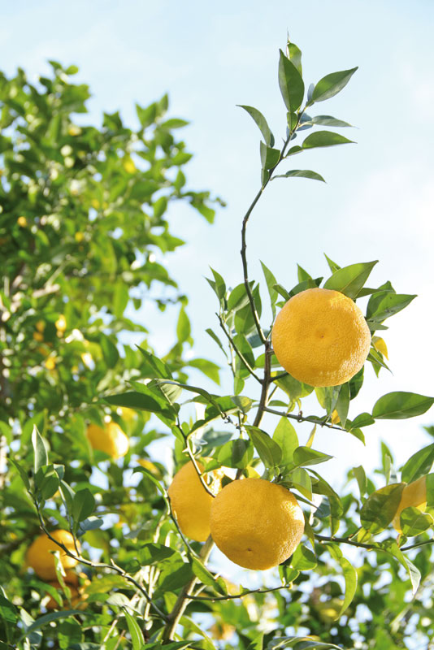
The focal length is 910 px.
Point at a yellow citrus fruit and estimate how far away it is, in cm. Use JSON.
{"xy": [321, 337], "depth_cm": 67.4}
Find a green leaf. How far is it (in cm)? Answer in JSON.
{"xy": [142, 403], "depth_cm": 74.5}
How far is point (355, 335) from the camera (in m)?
0.677
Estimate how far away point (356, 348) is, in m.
0.675
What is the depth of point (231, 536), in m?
0.677
